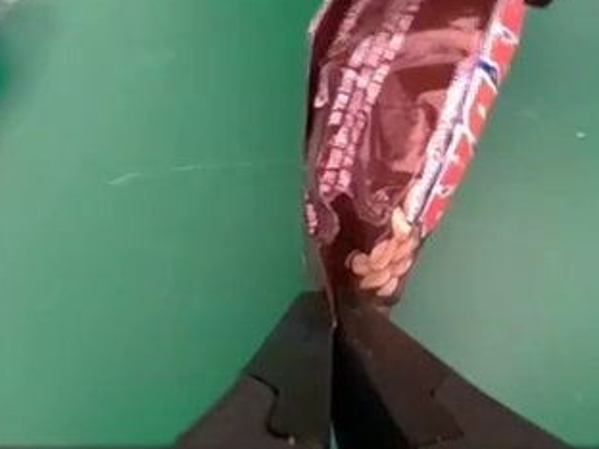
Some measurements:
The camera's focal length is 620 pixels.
Operator: point <0, 250> or point <413, 223> nearer to camera
[A] point <0, 250>
[B] point <413, 223>
Robot: B
Operator: I want to know how far point <465, 396> is from the camera.
[A] 30.7 cm
[B] 7.0 cm
[C] 3.3 cm
[D] 14.7 cm
Robot: B
Operator: how far is it point <465, 396> to point <0, 250>
[A] 7.1 cm
[B] 15.3 cm
[C] 22.4 cm
[D] 10.4 cm
Robot: D
Operator: I want to know how far point <75, 210> is from point <413, 223>.
[A] 3.7 cm
[B] 14.3 cm
[C] 7.3 cm
Robot: C
Operator: How far away from the viewer does point <233, 177> sit?
[A] 9.3 cm
[B] 19.1 cm
[C] 13.3 cm
[D] 6.5 cm
Robot: C
Operator: Say the depth of point <75, 210>.
[A] 13.3 cm
[B] 20.3 cm
[C] 31.2 cm
[D] 8.7 cm
Robot: A
Operator: Report the depth value at point <185, 238>.
[A] 3.8 cm
[B] 13.1 cm
[C] 5.8 cm
[D] 8.7 cm
Robot: B
